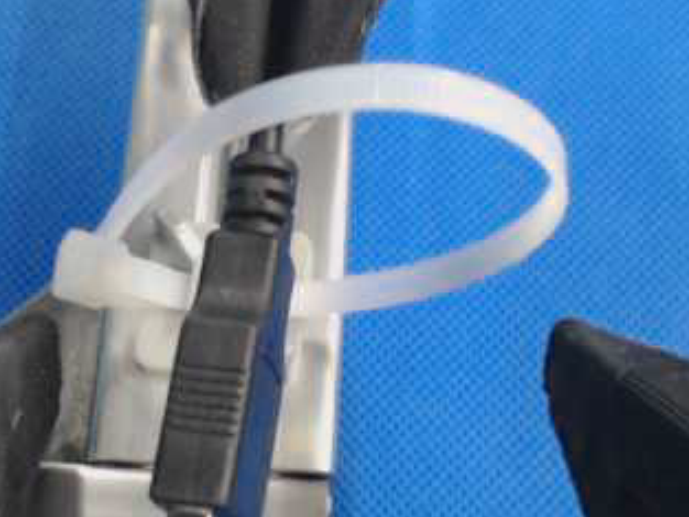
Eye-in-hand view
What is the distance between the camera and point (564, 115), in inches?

about 8.6 in

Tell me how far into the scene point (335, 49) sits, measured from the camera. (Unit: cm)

about 13.2 cm

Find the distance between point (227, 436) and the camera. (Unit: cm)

about 12.5 cm

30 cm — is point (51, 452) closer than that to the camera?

yes

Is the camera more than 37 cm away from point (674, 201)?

no

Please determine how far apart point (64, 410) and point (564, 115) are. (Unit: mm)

about 95 mm

